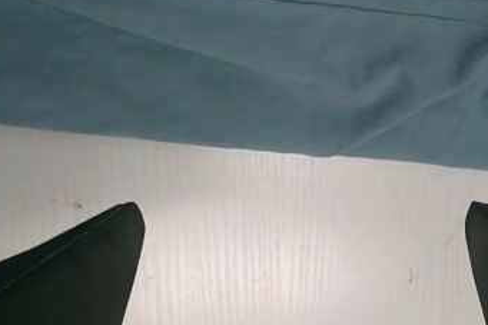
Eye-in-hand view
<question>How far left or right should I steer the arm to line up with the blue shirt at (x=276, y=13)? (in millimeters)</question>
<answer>15 millimeters to the left</answer>
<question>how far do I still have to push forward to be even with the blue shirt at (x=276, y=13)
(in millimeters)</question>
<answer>around 159 millimeters</answer>
